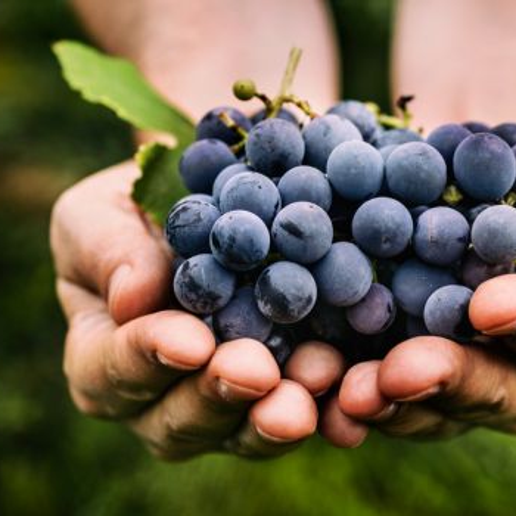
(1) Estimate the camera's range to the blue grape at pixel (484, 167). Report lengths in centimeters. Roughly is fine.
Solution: approximately 29cm
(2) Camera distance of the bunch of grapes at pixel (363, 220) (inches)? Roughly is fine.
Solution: approximately 11in
